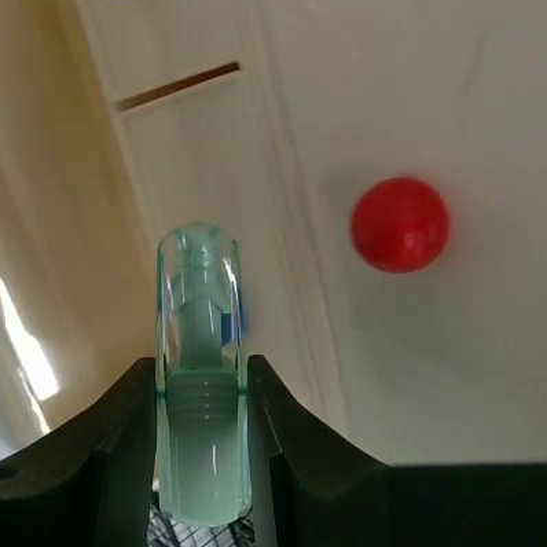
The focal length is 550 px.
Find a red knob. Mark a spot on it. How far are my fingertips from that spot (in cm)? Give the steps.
Where the fingertips would meet: at (203, 368), depth: about 14.9 cm
Red knob: at (402, 217), depth: about 10.3 cm
Forward = object depth - fingertip depth = 10.3 - 14.9 = -4.6 cm
Right of the fingertips: about 3.9 cm
Down from the fingertips: about -3.5 cm
Distance = sqrt(forward^2 + right^2 + down^2) = sqrt((-4.6)^2 + 3.9^2 + (-3.5)^2) = 7.0 cm
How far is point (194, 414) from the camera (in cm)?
13.9
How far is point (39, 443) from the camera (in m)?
0.09
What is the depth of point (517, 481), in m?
0.03
